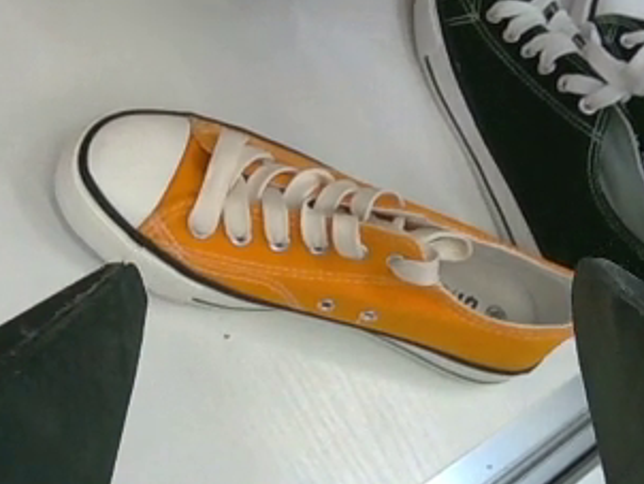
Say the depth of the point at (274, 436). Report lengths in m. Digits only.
0.38
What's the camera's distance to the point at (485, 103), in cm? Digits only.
46
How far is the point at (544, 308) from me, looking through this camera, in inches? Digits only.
15
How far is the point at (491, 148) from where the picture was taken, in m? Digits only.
0.45
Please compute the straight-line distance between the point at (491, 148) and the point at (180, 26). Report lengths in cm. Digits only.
18
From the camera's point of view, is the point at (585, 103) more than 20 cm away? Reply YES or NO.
YES
